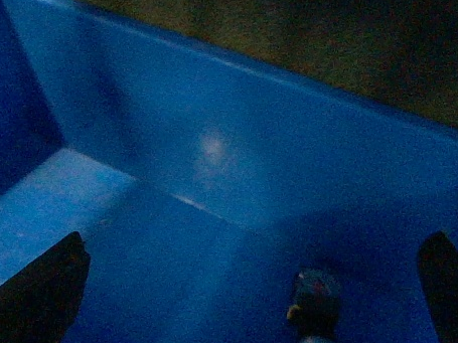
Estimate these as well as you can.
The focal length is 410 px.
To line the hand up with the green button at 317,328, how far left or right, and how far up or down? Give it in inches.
2.5 in to the right and 7.5 in down in the gripper frame.

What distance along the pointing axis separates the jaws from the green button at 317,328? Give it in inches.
4.7 in forward.

